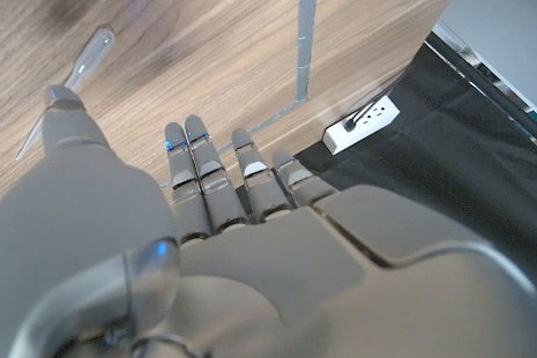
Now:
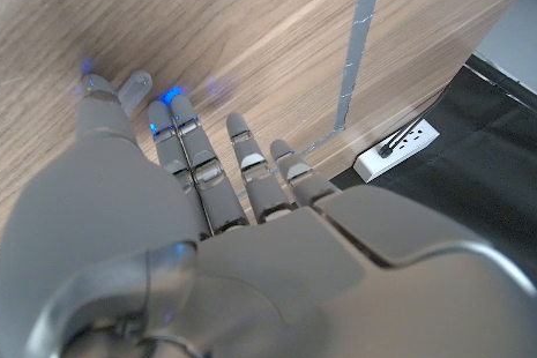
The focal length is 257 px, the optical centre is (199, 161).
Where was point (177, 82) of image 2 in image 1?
[139, 42]
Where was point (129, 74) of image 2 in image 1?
[95, 31]
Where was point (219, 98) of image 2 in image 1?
[181, 60]
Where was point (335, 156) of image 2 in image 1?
[303, 127]
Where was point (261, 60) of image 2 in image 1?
[216, 27]
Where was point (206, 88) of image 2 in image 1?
[166, 49]
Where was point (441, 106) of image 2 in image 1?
[403, 85]
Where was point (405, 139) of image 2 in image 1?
[369, 114]
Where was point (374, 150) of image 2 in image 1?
[341, 124]
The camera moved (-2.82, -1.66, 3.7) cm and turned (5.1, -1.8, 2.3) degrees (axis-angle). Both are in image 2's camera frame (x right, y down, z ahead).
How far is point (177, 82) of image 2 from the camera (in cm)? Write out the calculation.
Same point in image 1: (139, 42)
Lens distortion: small, but non-square pixels can throw off triangulation
Estimated depth ≈ 16.8 cm
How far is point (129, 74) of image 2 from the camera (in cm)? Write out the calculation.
Same point in image 1: (95, 31)
Lens distortion: small, but non-square pixels can throw off triangulation
Estimated depth ≈ 14.8 cm
